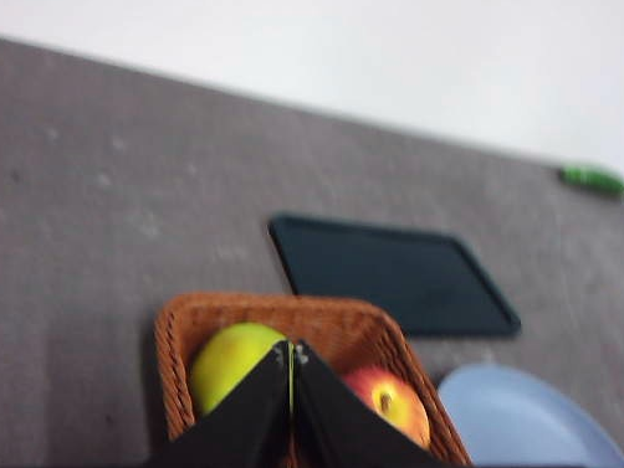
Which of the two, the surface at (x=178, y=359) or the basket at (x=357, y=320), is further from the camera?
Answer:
The basket at (x=357, y=320)
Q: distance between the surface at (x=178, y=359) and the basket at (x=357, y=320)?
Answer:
6.4 inches
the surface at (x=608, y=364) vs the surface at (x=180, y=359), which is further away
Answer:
The surface at (x=608, y=364)
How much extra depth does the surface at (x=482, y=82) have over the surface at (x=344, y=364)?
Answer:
19.3 inches
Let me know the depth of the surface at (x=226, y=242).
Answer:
21.7 inches
